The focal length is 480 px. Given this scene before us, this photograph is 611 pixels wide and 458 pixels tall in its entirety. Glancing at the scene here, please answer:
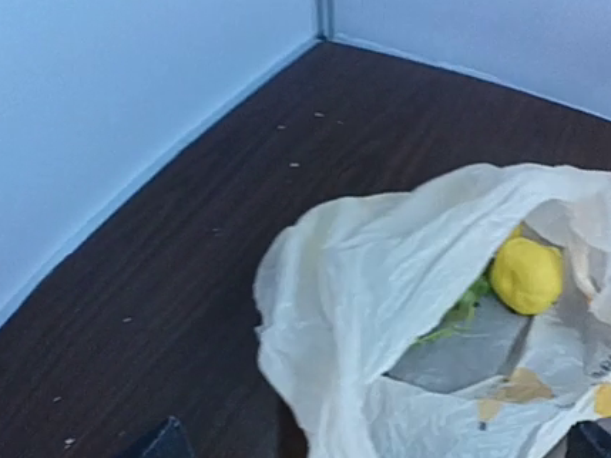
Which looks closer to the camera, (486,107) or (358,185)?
(358,185)

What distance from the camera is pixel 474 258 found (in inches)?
10.48

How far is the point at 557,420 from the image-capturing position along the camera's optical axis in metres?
0.243

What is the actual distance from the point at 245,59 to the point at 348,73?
0.169 m

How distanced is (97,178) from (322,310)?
417 mm

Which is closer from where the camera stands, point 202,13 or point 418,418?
point 418,418

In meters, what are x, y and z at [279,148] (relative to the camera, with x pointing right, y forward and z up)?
(-0.035, 0.629, 0.106)

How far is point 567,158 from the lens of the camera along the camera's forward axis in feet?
1.879

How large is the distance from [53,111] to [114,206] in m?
0.148

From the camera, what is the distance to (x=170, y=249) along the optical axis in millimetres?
526

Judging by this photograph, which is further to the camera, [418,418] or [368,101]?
[368,101]

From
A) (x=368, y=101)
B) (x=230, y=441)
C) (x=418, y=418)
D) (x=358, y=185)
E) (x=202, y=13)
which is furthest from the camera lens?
(x=368, y=101)

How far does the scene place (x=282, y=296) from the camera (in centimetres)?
30.9

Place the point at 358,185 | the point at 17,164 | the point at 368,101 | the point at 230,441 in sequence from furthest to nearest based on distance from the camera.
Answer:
the point at 368,101
the point at 358,185
the point at 17,164
the point at 230,441

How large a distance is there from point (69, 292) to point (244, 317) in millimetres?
211

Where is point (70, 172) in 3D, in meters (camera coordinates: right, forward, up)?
(-0.287, 0.535, 0.064)

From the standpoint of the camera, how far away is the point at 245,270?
49.7 cm

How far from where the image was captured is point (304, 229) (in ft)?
1.249

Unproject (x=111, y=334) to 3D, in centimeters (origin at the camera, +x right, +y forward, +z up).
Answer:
(-19.9, 45.7, -10.8)

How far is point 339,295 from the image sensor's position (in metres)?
0.279

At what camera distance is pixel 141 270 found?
0.509m

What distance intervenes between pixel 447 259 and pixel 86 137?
0.461m

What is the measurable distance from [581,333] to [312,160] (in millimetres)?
380
